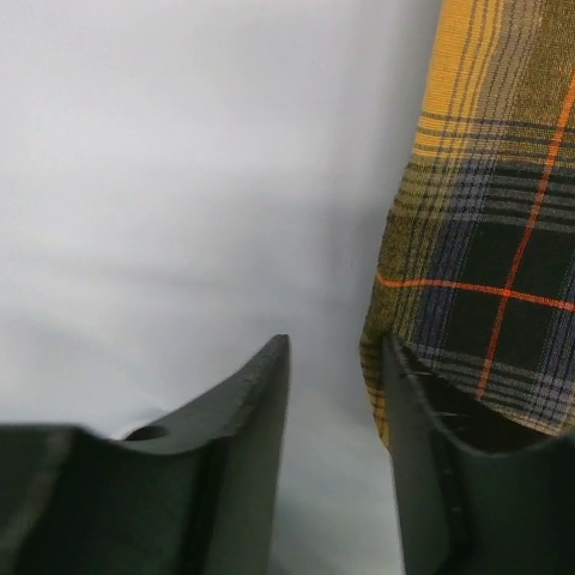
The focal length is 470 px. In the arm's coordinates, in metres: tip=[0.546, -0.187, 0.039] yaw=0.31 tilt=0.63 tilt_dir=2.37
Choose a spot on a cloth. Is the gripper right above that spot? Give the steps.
Cloth: pixel (548, 276)
Where the gripper would land: (349, 316)
Offset right in the image ≈ 0.062 m
Offset up in the image ≈ 0.021 m
Image right, in the arm's axes = (cos(yaw), sin(yaw)) = (cos(0.31), sin(0.31)) = (0.952, 0.305)
Image up, in the arm's axes = (-sin(yaw), cos(yaw)) = (-0.305, 0.952)
Move = offset right × image right + offset up × image up = 0.062 × (0.952, 0.305) + 0.021 × (-0.305, 0.952) = (0.053, 0.039) m
Goal = tip + move = (0.546, -0.187) + (0.053, 0.039) = (0.599, -0.148) m
Length of the move = √(0.053² + 0.039²) = 0.066 m
Lined up (within 0.02 m)? 0.066 ≥ 0.02, so no
